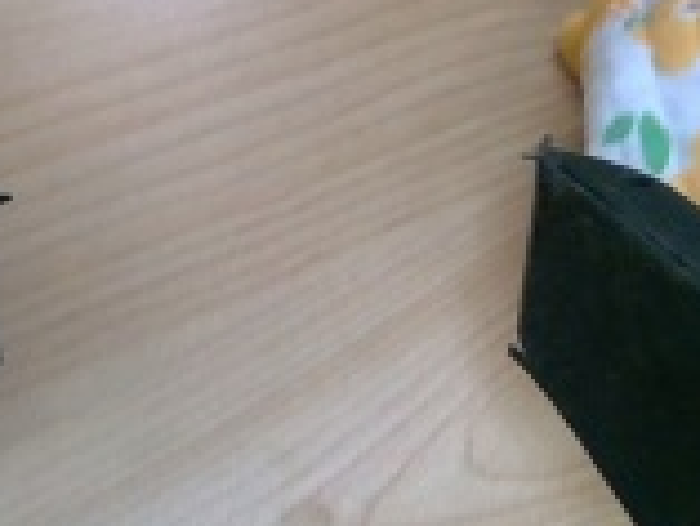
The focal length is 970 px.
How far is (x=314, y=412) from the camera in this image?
20.9 cm

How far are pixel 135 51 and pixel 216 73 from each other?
2.3cm

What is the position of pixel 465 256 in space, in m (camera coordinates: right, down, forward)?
(0.027, -0.002, 0.245)

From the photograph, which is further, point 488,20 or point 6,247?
point 488,20

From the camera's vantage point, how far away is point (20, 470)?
18.4cm

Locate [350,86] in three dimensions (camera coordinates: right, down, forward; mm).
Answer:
(-1, -49, 271)

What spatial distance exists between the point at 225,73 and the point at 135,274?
73 mm

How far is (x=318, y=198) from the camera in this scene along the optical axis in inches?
9.61

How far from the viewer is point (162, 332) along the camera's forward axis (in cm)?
21.1

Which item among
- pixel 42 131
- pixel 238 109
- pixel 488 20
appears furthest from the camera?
pixel 488 20

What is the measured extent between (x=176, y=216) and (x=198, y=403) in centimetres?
5.0

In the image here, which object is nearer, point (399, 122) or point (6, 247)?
point (6, 247)

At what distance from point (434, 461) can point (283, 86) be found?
0.110m

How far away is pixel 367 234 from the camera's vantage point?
0.790 feet

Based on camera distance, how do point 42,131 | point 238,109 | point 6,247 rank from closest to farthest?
point 6,247
point 42,131
point 238,109

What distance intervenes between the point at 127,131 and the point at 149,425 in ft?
0.268

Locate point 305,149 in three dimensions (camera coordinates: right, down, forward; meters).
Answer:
(-0.012, -0.030, 0.252)

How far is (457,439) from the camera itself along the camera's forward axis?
21.5cm

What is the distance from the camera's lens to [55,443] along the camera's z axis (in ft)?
0.621

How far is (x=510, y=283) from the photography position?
0.244 metres

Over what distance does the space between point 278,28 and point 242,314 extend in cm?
10.0

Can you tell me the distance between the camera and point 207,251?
0.226 metres

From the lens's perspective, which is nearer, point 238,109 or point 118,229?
point 118,229
